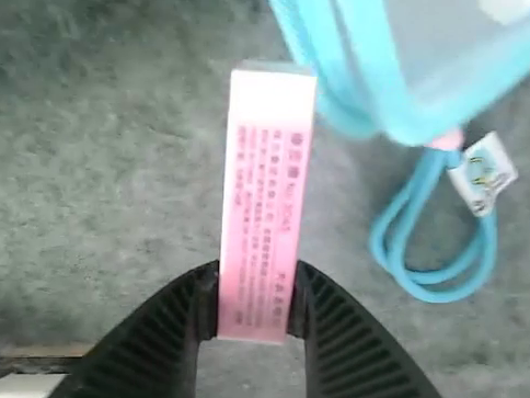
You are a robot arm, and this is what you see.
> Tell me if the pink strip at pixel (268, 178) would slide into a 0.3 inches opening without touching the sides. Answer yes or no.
No.
